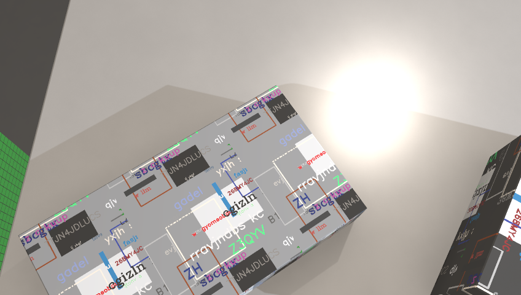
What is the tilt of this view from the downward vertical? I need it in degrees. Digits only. 20
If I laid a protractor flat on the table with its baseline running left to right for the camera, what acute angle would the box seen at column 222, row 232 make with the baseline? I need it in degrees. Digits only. 33
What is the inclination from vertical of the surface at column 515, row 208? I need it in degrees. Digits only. 90
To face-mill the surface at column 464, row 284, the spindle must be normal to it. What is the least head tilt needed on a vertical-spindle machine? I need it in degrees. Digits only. 90
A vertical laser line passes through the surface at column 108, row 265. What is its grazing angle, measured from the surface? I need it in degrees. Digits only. 90
